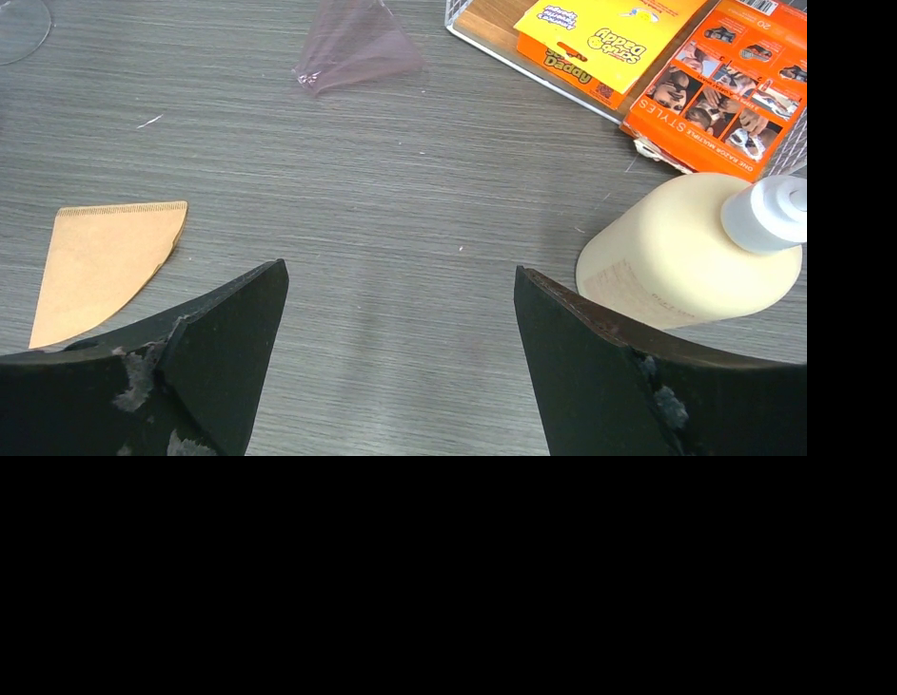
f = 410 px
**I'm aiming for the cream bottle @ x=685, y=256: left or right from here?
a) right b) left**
a)

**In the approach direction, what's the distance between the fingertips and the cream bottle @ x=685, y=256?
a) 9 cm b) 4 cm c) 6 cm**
b)

